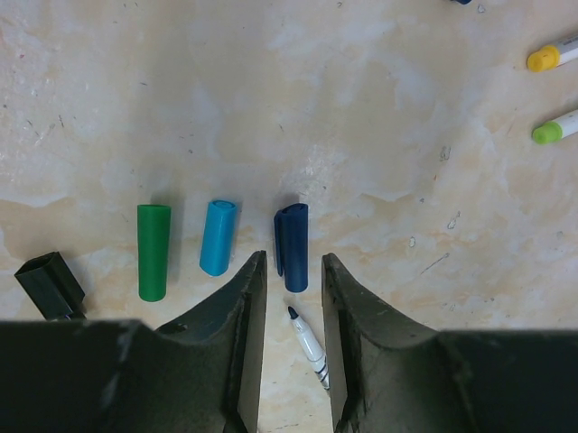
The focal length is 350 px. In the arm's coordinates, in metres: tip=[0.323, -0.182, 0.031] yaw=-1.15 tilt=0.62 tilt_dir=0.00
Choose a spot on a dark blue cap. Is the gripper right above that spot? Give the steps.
Dark blue cap: at (291, 238)
Where the gripper would land: (291, 255)
Offset right in the picture ≈ 0.001 m
Offset up in the picture ≈ 0.009 m
Picture right, in the arm's axes = (cos(yaw), sin(yaw)) = (cos(-1.15), sin(-1.15)) = (0.408, -0.913)
Picture up, in the arm's axes = (-sin(yaw), cos(yaw)) = (0.913, 0.408)
Move = offset right · picture right + offset up · picture up = 0.001 · (0.408, -0.913) + 0.009 · (0.913, 0.408) = (0.009, 0.003) m
Target = tip + move = (0.323, -0.182) + (0.009, 0.003) = (0.332, -0.179) m
Distance to move = √(0.009² + 0.003²) = 0.009 m
Lined up (within 0.02 m)? 0.009 < 0.02, so yes
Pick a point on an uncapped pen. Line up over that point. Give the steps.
Uncapped pen: at (309, 343)
Where the gripper would land: (291, 255)
Offset right in the picture ≈ 0.011 m
Offset up in the picture ≈ -0.054 m
Picture right, in the arm's axes = (cos(yaw), sin(yaw)) = (cos(-1.15), sin(-1.15)) = (0.408, -0.913)
Picture up, in the arm's axes = (-sin(yaw), cos(yaw)) = (0.913, 0.408)
Move = offset right · picture right + offset up · picture up = 0.011 · (0.408, -0.913) + (-0.054) · (0.913, 0.408) = (-0.045, -0.032) m
Target = tip + move = (0.323, -0.182) + (-0.045, -0.032) = (0.278, -0.214) m
Distance to move = √((-0.045)² + (-0.032)²) = 0.055 m
Lined up to begin with (within 0.02 m)? 0.055 ≥ 0.02, so no
